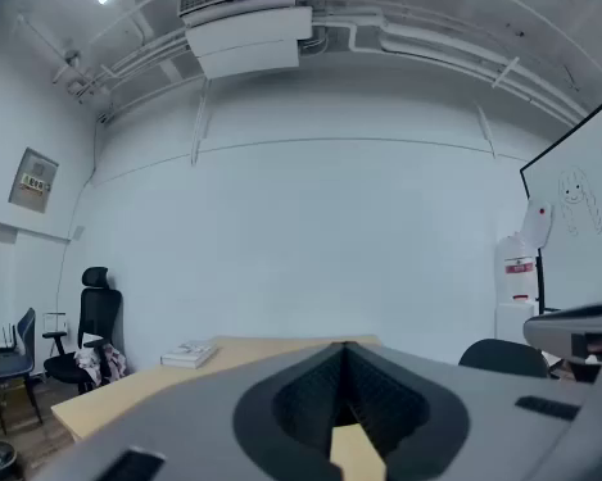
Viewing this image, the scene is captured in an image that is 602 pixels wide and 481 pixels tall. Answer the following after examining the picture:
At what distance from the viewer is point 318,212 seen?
1.217 meters

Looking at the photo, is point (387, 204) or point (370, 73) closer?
point (387, 204)

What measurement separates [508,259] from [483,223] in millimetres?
328

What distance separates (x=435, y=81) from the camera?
133.6 cm

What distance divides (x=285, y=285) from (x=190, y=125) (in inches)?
65.02

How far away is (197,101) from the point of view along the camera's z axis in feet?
5.245

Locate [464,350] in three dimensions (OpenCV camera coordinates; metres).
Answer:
(1.041, 0.738, 0.868)

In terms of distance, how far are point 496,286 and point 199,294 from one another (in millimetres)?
2055

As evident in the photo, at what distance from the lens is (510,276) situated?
79.3 cm

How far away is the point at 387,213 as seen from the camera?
3.770 feet

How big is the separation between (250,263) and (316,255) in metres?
0.412

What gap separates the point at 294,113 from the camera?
1.419 meters

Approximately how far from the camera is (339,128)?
4.360 feet

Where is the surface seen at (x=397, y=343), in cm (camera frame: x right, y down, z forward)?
(55.8, 62.4, 96.9)

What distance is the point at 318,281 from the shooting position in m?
1.126

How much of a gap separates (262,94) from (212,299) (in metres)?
1.706

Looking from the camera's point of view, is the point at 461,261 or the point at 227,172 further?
the point at 227,172

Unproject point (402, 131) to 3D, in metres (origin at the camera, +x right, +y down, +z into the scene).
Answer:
(0.752, -0.870, 1.256)

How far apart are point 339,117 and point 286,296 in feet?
4.501

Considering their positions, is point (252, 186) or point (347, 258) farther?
point (252, 186)

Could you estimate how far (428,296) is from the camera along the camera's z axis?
99.8 centimetres
